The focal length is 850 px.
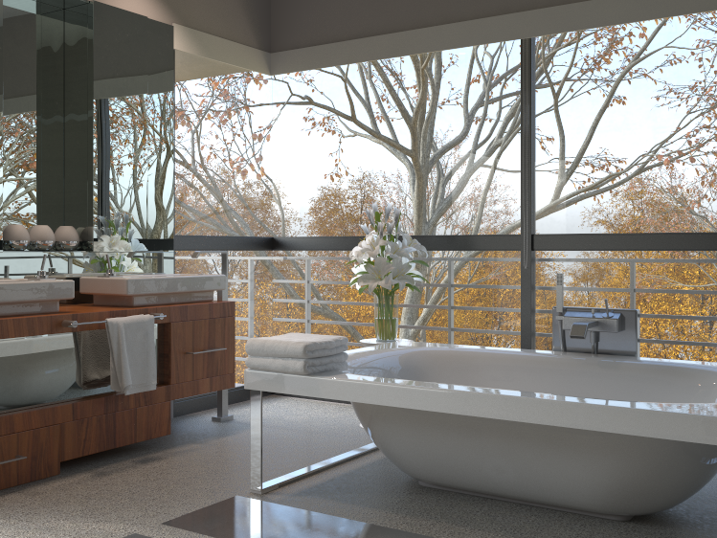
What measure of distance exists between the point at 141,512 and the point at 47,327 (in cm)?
96

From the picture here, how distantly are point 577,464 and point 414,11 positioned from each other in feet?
10.2

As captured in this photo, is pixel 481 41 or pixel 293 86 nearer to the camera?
pixel 481 41

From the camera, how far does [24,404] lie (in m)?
3.60

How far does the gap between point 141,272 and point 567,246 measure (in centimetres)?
237

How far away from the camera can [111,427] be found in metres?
3.96

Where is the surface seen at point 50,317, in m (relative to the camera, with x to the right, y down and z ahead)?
(-1.35, 0.21, 3.65)

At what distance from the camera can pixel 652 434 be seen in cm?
265

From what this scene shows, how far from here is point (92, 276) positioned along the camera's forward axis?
14.5ft

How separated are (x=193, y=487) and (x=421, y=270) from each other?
48.6ft

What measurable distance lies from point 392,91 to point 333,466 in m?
13.6

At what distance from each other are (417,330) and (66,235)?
542 inches

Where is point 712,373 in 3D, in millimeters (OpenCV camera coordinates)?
(1463, 433, 3604)

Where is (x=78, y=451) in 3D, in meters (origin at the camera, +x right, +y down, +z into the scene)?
(-1.26, 0.82, 3.80)

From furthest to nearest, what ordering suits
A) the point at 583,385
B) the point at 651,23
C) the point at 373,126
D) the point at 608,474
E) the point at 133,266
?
the point at 373,126, the point at 651,23, the point at 133,266, the point at 583,385, the point at 608,474

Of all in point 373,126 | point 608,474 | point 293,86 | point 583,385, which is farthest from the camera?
point 373,126

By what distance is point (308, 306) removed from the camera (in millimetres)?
10316

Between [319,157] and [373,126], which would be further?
[373,126]

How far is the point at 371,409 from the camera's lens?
345 centimetres

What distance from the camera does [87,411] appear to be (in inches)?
151

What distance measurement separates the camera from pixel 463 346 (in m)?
4.36

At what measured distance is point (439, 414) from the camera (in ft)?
10.7

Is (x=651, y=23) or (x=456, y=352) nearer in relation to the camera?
(x=456, y=352)
